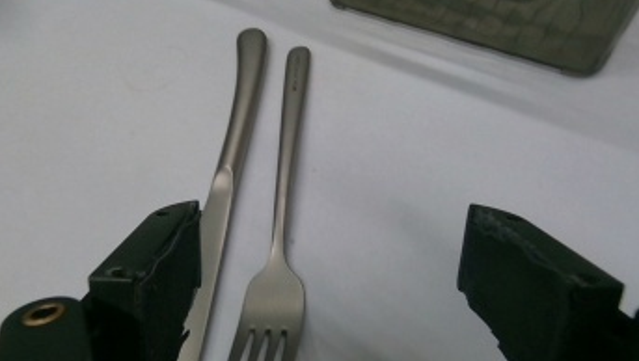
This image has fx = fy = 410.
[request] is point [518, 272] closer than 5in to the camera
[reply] yep
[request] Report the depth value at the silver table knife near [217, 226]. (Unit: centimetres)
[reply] ~16.9cm
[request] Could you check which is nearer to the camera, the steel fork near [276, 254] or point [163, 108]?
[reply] the steel fork near [276, 254]
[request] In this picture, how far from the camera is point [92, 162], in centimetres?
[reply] ~20.1cm
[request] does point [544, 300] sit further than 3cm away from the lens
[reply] yep
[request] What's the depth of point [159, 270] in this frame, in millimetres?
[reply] ~69mm
